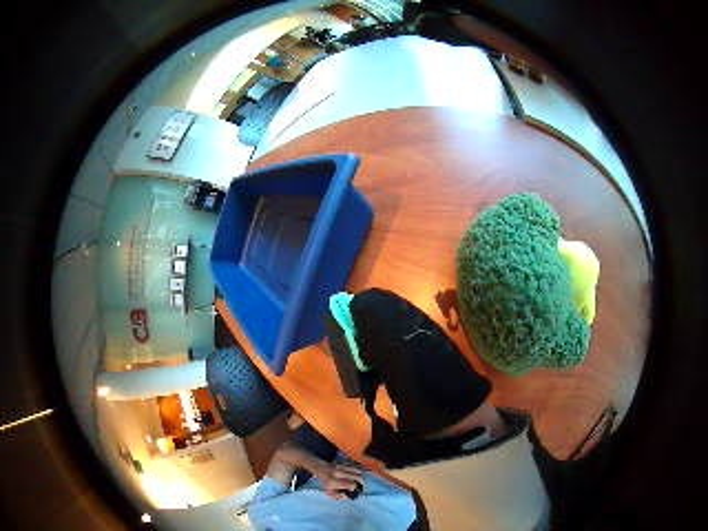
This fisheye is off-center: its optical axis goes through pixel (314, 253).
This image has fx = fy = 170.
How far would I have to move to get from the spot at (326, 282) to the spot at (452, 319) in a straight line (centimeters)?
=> about 14cm
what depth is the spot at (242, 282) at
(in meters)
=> about 0.38m
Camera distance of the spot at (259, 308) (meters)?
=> about 0.30m
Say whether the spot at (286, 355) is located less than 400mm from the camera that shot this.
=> yep
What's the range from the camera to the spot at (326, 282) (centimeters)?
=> about 20cm
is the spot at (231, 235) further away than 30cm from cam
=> yep
